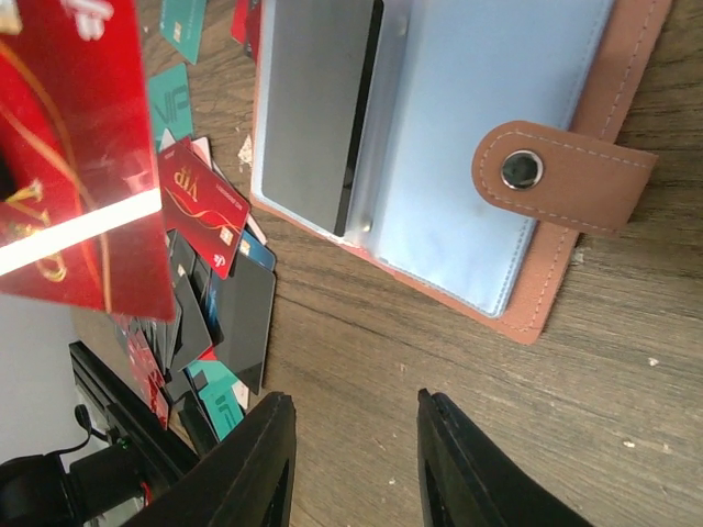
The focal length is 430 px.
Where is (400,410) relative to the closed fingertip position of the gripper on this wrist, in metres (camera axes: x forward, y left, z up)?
(0.095, -0.021, -0.031)

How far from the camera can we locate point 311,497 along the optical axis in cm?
25.6

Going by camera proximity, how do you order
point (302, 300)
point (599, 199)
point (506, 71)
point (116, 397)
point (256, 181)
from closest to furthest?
point (599, 199), point (506, 71), point (256, 181), point (302, 300), point (116, 397)

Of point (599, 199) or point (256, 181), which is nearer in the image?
point (599, 199)

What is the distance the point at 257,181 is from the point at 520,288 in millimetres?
129

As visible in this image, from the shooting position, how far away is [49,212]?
10.4 cm

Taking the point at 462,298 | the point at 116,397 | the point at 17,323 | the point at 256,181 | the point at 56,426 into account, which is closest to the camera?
the point at 462,298

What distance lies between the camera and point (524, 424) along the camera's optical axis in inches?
5.86

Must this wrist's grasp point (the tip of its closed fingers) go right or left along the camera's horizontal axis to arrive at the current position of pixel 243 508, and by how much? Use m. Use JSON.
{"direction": "left", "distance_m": 0.017}

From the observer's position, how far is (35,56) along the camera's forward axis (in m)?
0.085

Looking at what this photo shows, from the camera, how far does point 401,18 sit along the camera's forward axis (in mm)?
138

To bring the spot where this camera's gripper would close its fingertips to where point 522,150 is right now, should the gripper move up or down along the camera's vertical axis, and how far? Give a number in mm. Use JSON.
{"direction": "up", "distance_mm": 62}

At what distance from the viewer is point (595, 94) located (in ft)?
0.378

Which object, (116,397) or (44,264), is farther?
(116,397)

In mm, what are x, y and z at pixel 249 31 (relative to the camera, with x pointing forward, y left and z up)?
(213, 50, 117)

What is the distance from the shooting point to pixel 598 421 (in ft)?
0.430

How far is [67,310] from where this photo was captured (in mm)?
682

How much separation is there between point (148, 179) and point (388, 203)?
0.089m

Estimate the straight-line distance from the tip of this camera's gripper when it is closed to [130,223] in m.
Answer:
0.070

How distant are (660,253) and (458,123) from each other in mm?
68

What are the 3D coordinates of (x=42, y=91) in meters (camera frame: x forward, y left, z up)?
(0.089, 0.064, 0.036)

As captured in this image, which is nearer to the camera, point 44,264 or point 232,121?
point 44,264

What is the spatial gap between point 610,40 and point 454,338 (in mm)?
106

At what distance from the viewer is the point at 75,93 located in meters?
0.088

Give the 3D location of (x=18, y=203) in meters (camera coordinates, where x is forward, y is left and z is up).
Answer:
(0.103, 0.080, 0.015)

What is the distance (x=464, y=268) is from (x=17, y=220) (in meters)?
0.128

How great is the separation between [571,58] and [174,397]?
388mm
